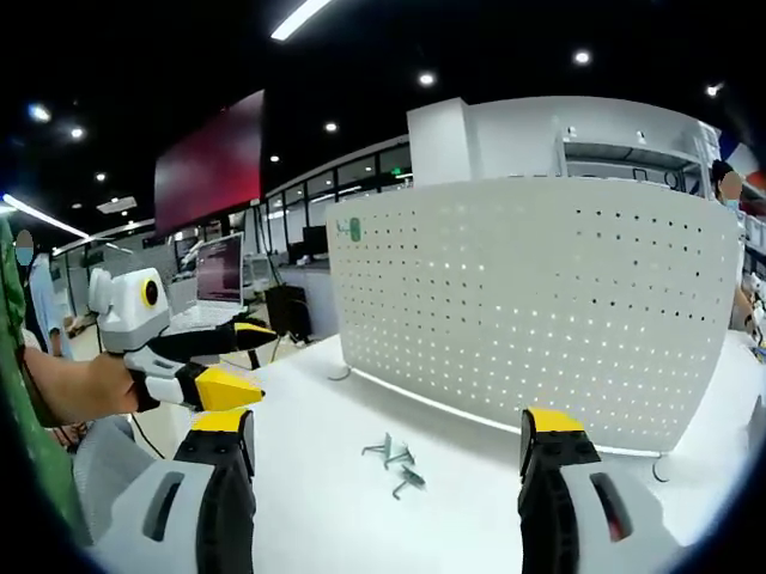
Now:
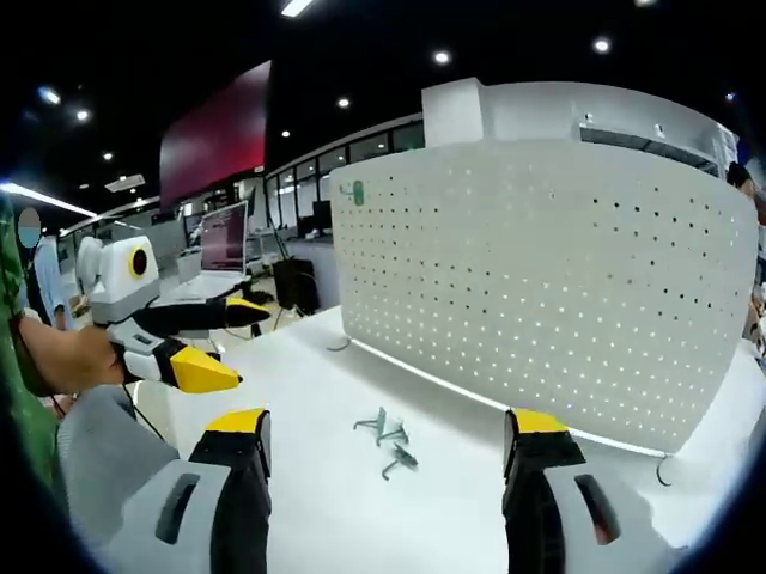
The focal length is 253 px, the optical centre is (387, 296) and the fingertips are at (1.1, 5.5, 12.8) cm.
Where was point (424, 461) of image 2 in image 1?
[432, 481]
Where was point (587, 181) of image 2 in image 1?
[573, 213]
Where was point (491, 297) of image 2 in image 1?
[485, 327]
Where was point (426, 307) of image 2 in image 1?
[424, 338]
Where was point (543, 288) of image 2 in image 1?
[533, 317]
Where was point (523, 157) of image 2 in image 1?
[513, 195]
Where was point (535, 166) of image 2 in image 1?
[524, 203]
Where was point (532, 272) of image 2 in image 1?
[523, 302]
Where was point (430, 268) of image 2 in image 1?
[426, 301]
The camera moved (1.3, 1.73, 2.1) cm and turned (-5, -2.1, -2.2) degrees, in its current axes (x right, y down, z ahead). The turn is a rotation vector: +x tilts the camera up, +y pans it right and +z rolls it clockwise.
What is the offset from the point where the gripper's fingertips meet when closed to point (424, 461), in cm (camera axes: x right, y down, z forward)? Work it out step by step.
Same point in image 1: (432, 481)
Lens distortion: too large to triangulate
Estimated depth: about 26.2 cm
Right of the camera: about 4.7 cm
Down from the camera: about 20.5 cm
From the fingertips = (right, down, depth) - fingertips = (4.7, 20.5, 26.2) - (1.1, 5.5, 12.8) = (3.6, 15.0, 13.4) cm
Is that point where the fingertips would close? no
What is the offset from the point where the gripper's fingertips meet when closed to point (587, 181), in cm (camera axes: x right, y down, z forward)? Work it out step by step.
Same point in image 1: (573, 213)
Lens distortion: too large to triangulate
Estimated depth: about 18.0 cm
Right of the camera: about 20.7 cm
Down from the camera: about -11.9 cm
From the fingertips = (right, down, depth) - fingertips = (20.7, -11.9, 18.0) - (1.1, 5.5, 12.8) = (19.6, -17.4, 5.2) cm
Is that point where the fingertips would close? no
